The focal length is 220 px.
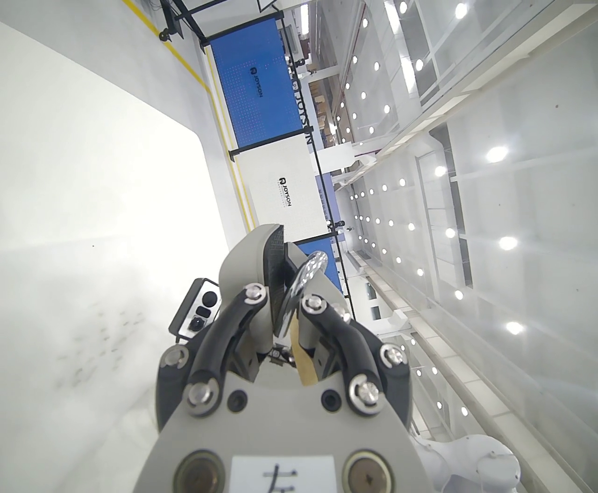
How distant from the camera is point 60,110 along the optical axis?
22.6 centimetres

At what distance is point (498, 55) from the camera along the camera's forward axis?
3897mm

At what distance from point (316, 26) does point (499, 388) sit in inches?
593.00

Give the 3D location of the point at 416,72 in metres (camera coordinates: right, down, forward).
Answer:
(3.907, -5.442, 6.591)

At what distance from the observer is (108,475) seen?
201 millimetres

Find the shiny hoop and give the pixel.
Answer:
(306, 275)

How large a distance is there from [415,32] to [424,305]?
31.378 ft

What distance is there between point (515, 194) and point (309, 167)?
600.8 cm

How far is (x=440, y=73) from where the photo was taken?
570.9 cm

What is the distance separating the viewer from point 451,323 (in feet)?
26.980

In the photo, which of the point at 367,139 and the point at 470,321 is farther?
the point at 367,139

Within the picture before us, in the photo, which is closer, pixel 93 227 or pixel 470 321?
pixel 93 227

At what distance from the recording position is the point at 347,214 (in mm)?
11044

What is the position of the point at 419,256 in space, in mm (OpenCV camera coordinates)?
(5525, 414, 9496)

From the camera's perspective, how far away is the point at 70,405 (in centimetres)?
18.6

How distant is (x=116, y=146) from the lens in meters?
0.301

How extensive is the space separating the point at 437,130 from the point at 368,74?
11.224ft

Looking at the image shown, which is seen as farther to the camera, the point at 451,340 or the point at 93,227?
the point at 451,340
